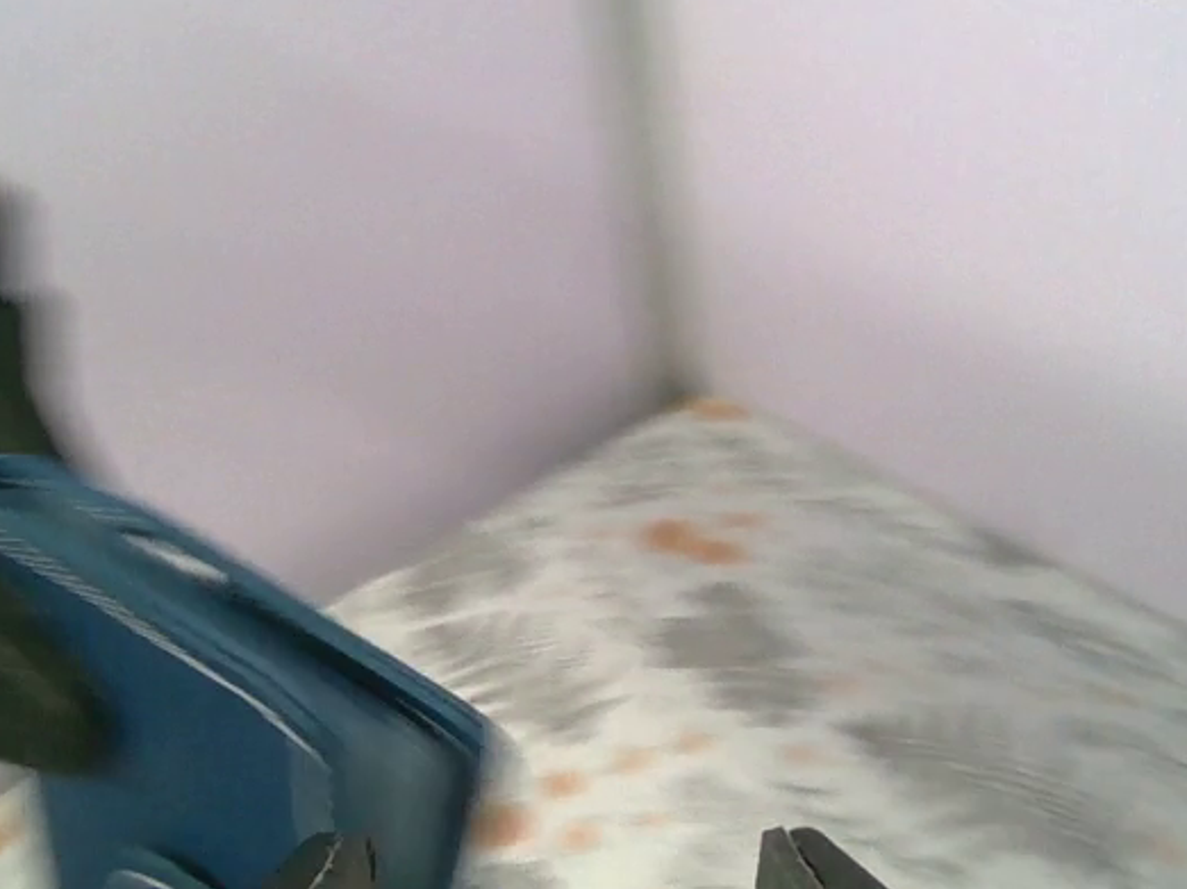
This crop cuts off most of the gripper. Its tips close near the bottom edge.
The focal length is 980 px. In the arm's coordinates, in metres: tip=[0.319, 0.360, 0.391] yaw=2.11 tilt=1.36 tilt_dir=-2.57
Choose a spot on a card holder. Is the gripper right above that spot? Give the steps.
Card holder: pixel (203, 733)
Going straight down, the gripper lands: below the picture
Offset right in the picture: about -0.044 m
Offset up in the picture: about 0.020 m
Picture right, in the arm's axes = (cos(yaw), sin(yaw)) = (cos(2.11), sin(2.11)) = (-0.513, 0.858)
Picture up, in the arm's axes = (-sin(yaw), cos(yaw)) = (-0.858, -0.513)
Move = offset right * picture right + offset up * picture up = -0.044 * (-0.513, 0.858) + 0.020 * (-0.858, -0.513) = (0.005, -0.048) m
Goal = tip + move = (0.319, 0.360) + (0.005, -0.048) = (0.324, 0.312) m
Distance to move = sqrt(0.005^2 + (-0.048)^2) = 0.048 m
Lined up (within 0.02 m)? 0.048 >= 0.02, so no
